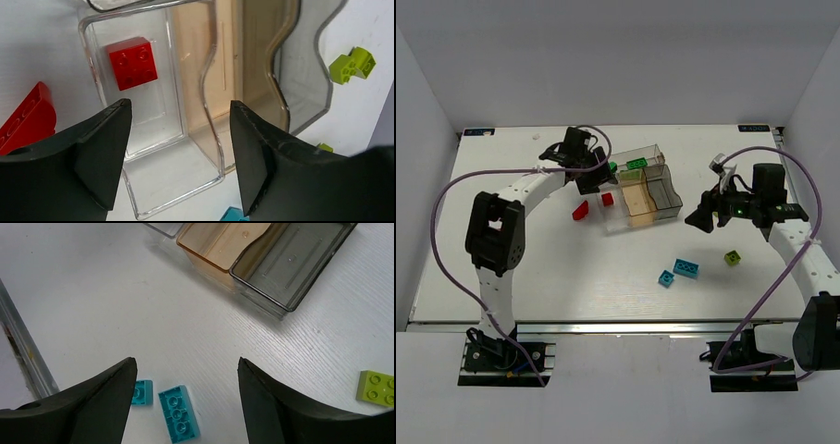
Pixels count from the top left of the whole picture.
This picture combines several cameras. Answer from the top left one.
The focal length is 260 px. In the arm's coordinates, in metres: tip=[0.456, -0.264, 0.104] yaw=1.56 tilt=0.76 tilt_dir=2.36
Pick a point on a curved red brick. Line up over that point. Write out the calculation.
Curved red brick: pixel (20, 119)
Where the gripper would land: (137, 73)
Error right in the picture ≈ -0.082 m
Error up in the picture ≈ -0.019 m
Picture right, in the arm's axes = (cos(yaw), sin(yaw)) = (cos(1.56), sin(1.56)) = (0.011, 1.000)
Picture up, in the arm's axes = (-sin(yaw), cos(yaw)) = (-1.000, 0.011)
Move = error right * picture right + error up * picture up = -0.082 * (0.011, 1.000) + (-0.019) * (-1.000, 0.011) = (0.018, -0.082) m
Target = tip + move = (0.456, -0.264) + (0.018, -0.082) = (0.474, -0.346) m
Length of the move = sqrt(0.018^2 + (-0.082)^2) = 0.084 m
Already lined up (within 0.02 m)? 0.084 >= 0.02, so no
